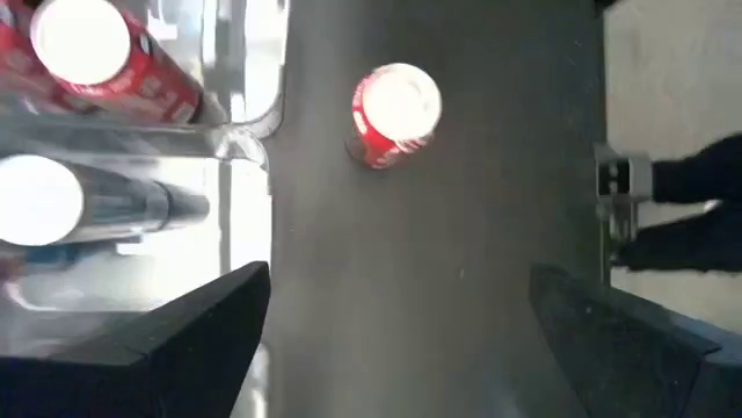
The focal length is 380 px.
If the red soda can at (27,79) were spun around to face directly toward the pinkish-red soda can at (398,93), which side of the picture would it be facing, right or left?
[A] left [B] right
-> [B]
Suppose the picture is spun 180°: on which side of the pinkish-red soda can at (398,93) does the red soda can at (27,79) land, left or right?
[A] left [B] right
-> [B]
